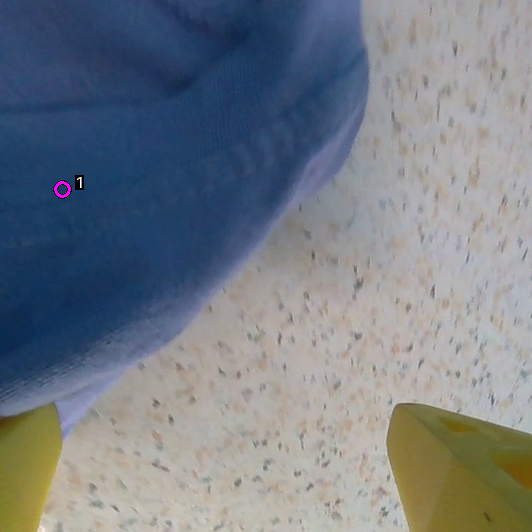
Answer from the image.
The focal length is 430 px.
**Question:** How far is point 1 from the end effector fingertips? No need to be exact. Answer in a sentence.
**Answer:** Point 1 sits 65 mm from the gripper's fingertips.

